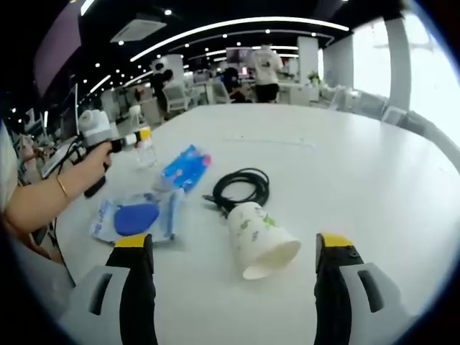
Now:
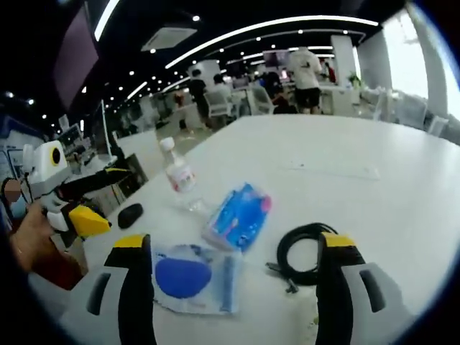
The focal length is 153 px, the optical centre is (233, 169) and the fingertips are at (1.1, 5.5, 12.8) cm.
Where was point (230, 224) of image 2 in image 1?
[175, 172]
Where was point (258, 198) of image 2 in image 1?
[200, 156]
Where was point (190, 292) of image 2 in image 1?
[140, 228]
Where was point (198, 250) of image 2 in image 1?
[150, 196]
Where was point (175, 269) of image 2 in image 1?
[130, 213]
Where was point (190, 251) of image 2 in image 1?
[143, 198]
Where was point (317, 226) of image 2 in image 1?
[248, 171]
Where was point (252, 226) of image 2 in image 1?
[194, 174]
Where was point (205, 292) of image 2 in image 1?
[153, 226]
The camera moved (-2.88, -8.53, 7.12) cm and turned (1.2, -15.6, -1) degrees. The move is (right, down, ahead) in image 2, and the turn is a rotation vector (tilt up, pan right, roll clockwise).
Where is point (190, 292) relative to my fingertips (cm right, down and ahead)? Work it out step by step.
Same point in image 1: (140, 228)
Lens distortion: too large to triangulate
Depth by eye: about 16.7 cm
Right of the camera: about -6.5 cm
Down from the camera: about 18.5 cm
From the fingertips = (right, down, depth) - fingertips = (-6.5, 18.5, 16.7) - (1.1, 5.5, 12.8) = (-7.6, 13.0, 3.9) cm
Between the fingers? no
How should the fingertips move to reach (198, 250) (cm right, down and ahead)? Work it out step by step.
Same point in image 1: (150, 196)
Lens distortion: too large to triangulate
Depth by eye: about 23.9 cm
Right of the camera: about -6.1 cm
Down from the camera: about 14.3 cm
From the fingertips = (right, down, depth) - fingertips = (-6.1, 14.3, 23.9) - (1.1, 5.5, 12.8) = (-7.2, 8.8, 11.1) cm
Between the fingers? no
